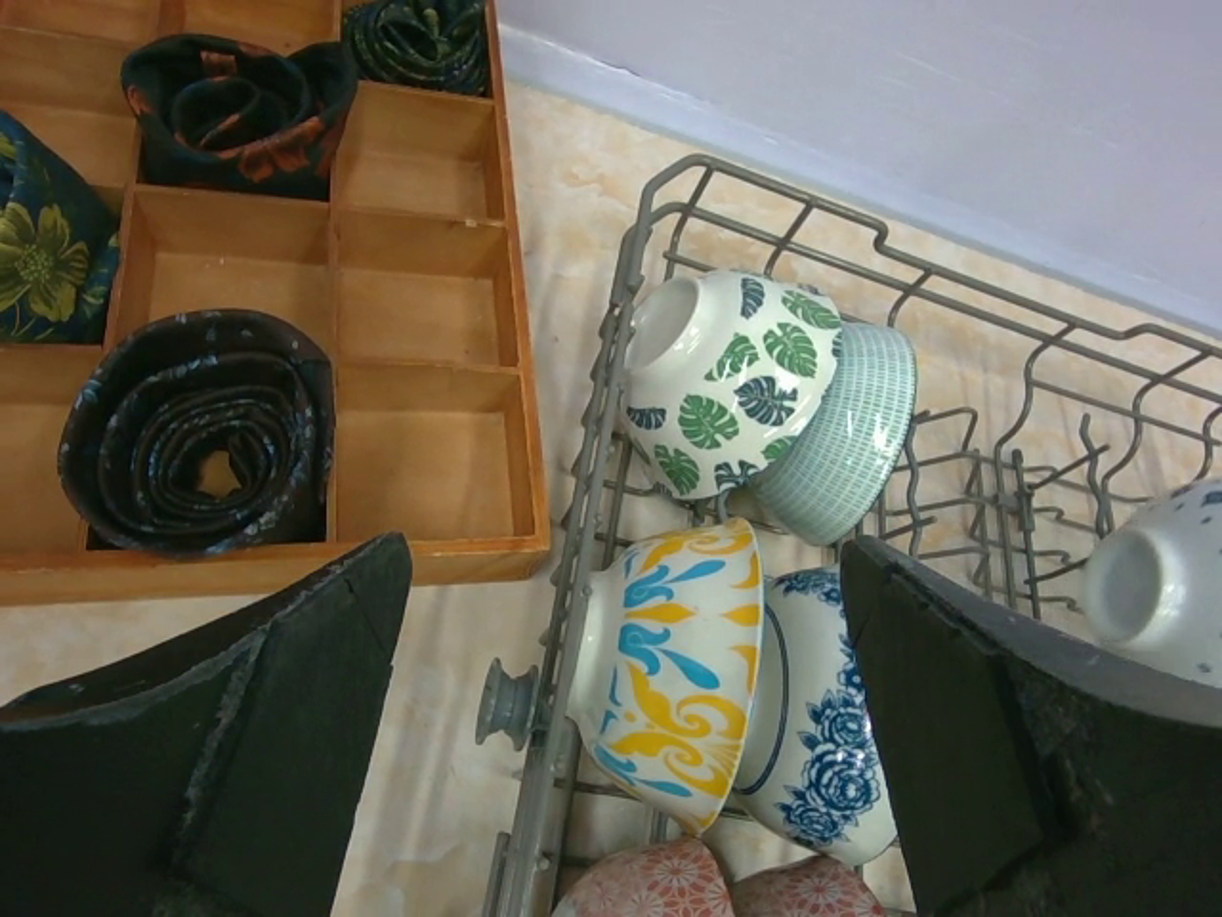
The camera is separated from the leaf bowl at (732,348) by 30.6 cm.
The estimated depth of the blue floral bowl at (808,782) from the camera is 25.6 cm.
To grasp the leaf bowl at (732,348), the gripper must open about 8.3 cm.
